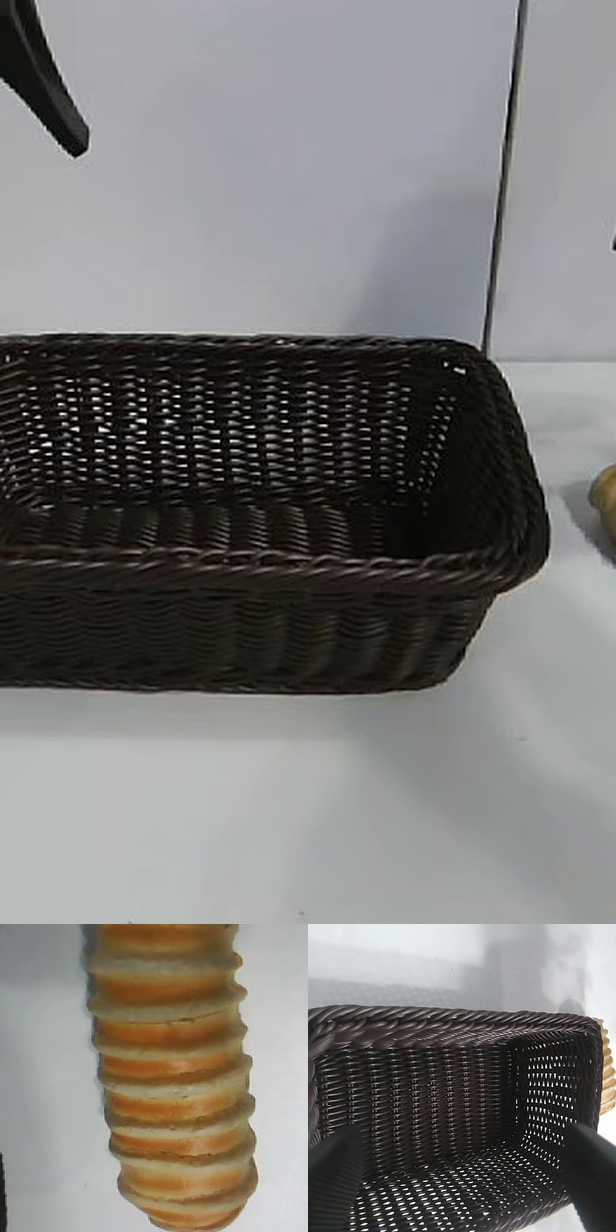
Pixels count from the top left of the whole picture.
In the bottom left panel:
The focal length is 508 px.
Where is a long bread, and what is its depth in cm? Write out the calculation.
Position in the image: (169, 1056)
Edge pixels: (98, 1066), (245, 1053)
Size in the image = √((245 − 98)² + (1066 − 1053)²) = 148 px
Real size ≈ 5.5 cm
Depth = focal length × real size / size in the image = 508 × 5.5 / 148 = 18.9 cm
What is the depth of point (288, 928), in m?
0.209
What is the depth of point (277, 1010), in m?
0.220
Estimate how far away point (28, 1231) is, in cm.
26.0
